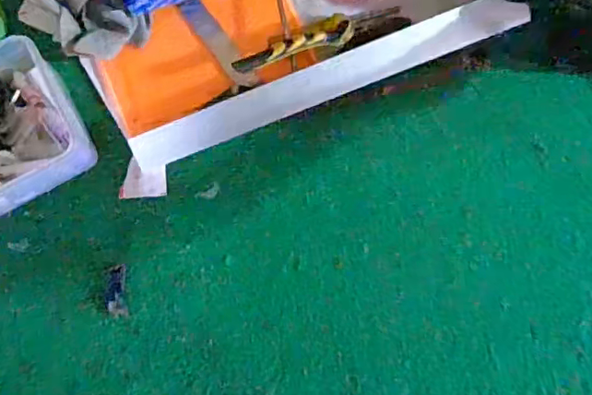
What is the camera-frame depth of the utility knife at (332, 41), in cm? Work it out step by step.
Edge pixels: (236, 71), (399, 9)
Physical span across the line of sight ≈ 18.6 cm
Apparent span = √((399 - 236)² + (71 - 9)²) = 174 px
Focal length ≈ 560 px
Depth = focal length × physical span / apparent span = 560 × 18.6 / 174 = 59.9 cm
